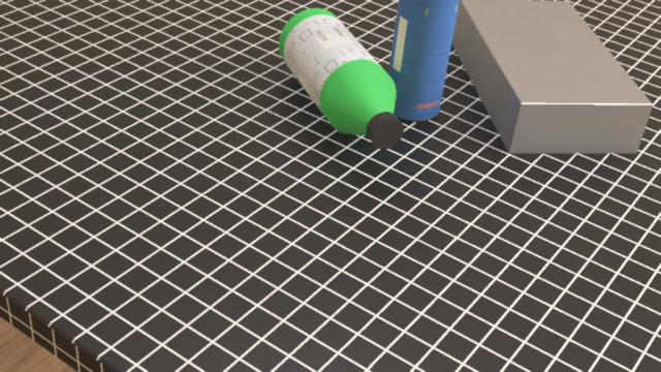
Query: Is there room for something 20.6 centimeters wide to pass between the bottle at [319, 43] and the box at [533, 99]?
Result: no
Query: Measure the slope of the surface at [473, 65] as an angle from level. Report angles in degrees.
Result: approx. 90 degrees
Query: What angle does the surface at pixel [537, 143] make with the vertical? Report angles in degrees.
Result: approx. 0 degrees
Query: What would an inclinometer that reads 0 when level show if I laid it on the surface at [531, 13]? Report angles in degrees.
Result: approx. 0 degrees
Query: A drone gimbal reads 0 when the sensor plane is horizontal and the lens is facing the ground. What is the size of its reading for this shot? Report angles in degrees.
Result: approx. 55 degrees
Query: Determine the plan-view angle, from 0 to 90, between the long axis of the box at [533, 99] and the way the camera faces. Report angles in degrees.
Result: approx. 11 degrees
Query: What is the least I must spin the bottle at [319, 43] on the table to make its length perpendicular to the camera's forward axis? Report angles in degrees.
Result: approx. 67 degrees
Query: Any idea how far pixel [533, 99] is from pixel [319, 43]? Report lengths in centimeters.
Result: approx. 19.9 centimeters
